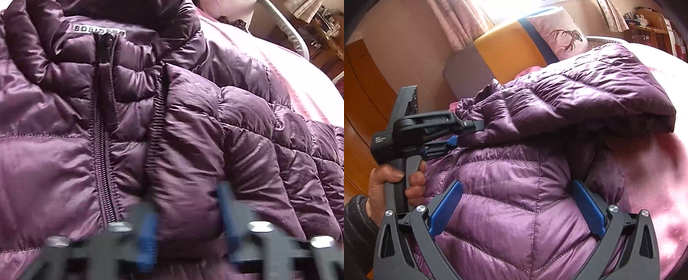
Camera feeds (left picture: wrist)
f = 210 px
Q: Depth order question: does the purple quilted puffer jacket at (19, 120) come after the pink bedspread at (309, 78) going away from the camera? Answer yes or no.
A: No.
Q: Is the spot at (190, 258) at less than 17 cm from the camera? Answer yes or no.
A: Yes.
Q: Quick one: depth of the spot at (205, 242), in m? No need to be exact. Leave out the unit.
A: 0.10
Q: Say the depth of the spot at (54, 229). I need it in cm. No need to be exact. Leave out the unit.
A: 9
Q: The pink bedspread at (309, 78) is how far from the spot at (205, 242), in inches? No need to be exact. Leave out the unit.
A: 17
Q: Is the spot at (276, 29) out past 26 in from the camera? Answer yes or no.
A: Yes.
